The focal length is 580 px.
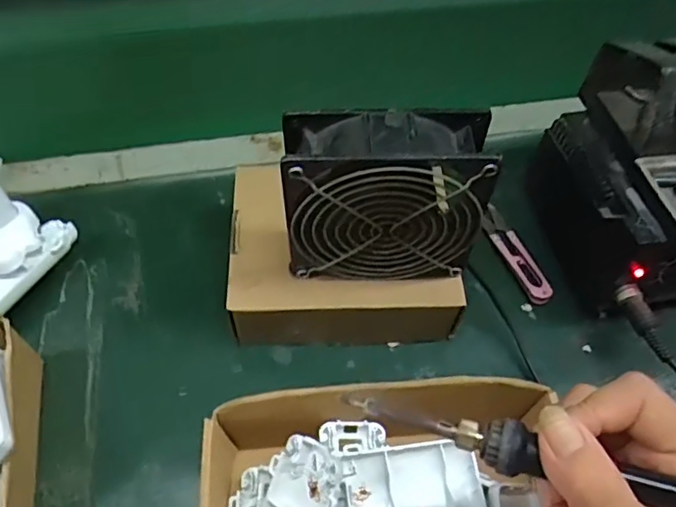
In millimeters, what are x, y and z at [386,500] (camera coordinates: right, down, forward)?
(29, 146, 342)

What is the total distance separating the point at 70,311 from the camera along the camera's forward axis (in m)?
0.436

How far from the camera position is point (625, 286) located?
42.7 centimetres

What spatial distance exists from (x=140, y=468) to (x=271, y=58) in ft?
1.776

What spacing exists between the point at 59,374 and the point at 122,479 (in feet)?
0.302

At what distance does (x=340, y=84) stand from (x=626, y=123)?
14.98 inches

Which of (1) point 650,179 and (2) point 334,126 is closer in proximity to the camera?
(2) point 334,126

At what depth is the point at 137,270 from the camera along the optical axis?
1.505 feet

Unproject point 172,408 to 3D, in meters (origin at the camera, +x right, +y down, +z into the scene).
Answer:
(-0.114, 0.107, 0.399)

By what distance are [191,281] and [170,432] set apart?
12.0 cm

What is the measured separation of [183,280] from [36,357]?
115 mm

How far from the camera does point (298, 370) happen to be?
1.388ft

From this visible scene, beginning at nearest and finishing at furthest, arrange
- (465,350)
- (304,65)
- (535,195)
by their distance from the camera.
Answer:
1. (465,350)
2. (535,195)
3. (304,65)

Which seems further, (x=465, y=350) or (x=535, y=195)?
(x=535, y=195)

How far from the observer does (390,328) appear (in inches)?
16.77

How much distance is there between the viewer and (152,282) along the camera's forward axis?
45.4 centimetres

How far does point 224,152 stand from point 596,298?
334mm

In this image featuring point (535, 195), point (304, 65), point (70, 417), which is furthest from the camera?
point (304, 65)

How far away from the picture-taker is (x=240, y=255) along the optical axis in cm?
40.8

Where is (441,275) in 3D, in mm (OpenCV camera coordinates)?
(72, 15, 405)

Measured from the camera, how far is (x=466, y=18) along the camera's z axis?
630 mm

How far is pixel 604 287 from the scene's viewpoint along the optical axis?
0.438 m

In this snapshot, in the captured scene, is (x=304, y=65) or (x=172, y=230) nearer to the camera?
(x=172, y=230)
